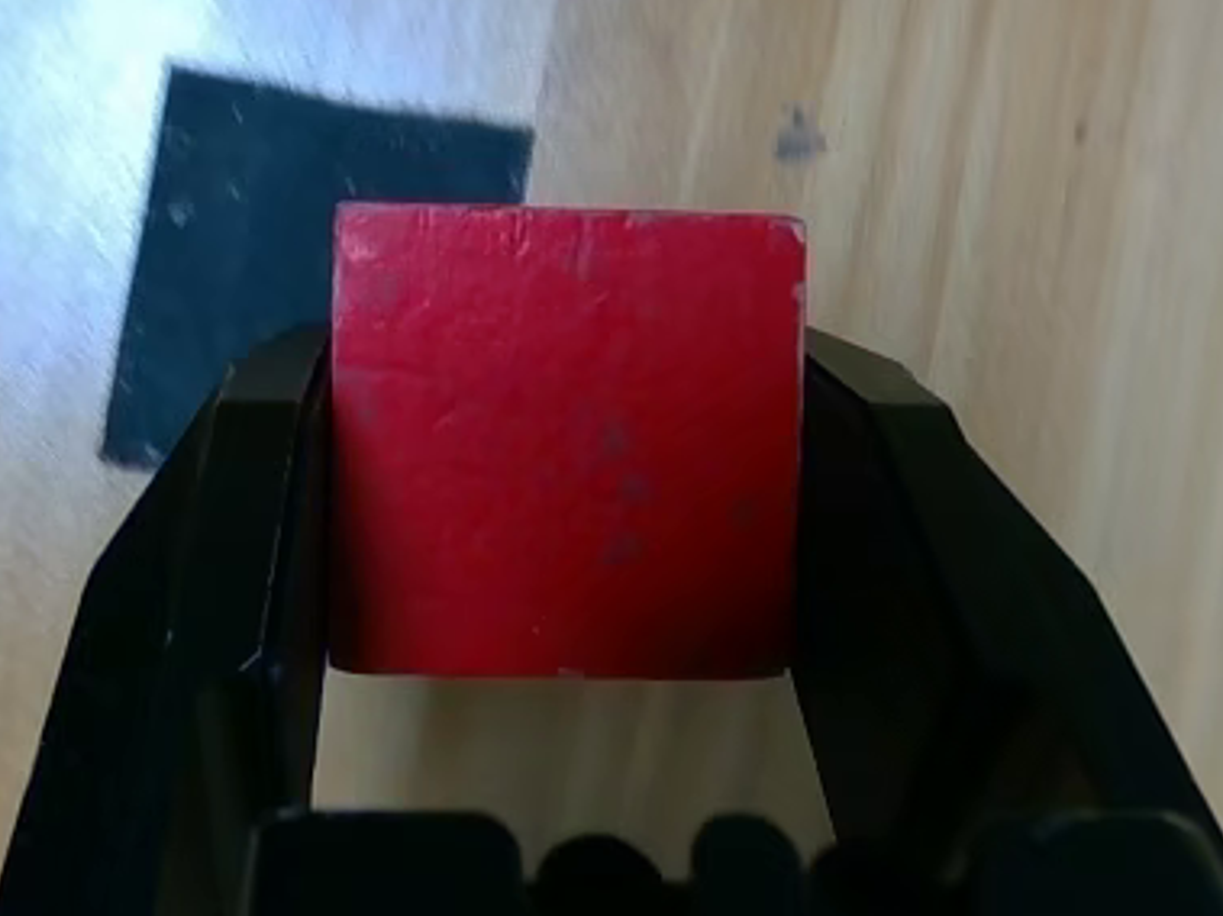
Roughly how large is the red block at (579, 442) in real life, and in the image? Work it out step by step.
True size ~ 4.2 cm
Edges: (332, 440), (797, 444)
Apparent size = sqrt((797 - 332)**2 + (444 - 440)**2) = 465 px
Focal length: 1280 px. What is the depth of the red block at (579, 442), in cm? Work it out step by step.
Depth = focal length * true size / apparent size = 1280 * 4.2 / 465 = 11.6 cm
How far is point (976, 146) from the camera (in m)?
0.17
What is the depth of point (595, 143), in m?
0.17
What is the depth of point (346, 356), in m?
0.11
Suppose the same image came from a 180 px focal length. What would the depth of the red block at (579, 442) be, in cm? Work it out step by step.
Depth = focal length * true size / apparent size = 180 * 4.2 / 465 = 1.6 cm
